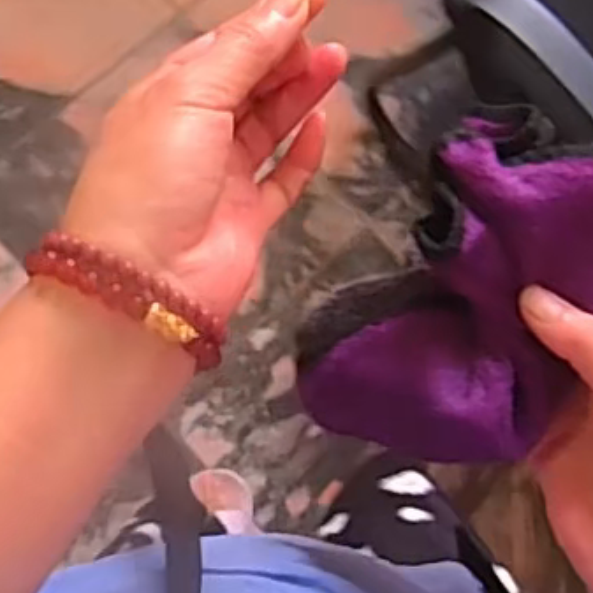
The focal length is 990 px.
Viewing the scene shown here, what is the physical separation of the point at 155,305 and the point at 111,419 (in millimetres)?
40

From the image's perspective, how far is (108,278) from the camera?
0.987 ft

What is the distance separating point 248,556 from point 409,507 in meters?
0.32

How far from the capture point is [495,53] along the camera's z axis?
0.98 meters

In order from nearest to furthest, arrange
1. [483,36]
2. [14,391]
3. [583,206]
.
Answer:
[14,391]
[583,206]
[483,36]

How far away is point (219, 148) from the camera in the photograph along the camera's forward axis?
32.2cm

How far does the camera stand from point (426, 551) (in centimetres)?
70.4

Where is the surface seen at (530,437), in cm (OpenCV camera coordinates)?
(9.7, 5.8, 40.7)

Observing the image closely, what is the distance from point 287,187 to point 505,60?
0.64m

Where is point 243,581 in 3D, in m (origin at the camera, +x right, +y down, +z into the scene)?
(-0.023, 0.128, 0.446)

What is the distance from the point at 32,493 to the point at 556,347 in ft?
0.68

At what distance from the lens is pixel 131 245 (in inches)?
11.98

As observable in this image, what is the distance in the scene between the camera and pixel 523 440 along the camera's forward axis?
1.332 feet

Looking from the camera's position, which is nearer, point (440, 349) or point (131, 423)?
point (131, 423)

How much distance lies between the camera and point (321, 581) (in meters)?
0.46

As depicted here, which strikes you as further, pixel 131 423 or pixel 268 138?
pixel 268 138

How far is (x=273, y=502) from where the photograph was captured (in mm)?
1333

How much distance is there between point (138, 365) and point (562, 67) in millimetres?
644

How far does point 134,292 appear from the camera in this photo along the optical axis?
302 mm

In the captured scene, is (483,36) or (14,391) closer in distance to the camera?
(14,391)

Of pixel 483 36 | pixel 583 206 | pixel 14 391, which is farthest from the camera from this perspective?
pixel 483 36

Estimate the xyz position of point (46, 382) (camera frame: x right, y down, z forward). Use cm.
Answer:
(-7.4, 2.6, 29.8)

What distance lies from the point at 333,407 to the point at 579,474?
0.376 feet
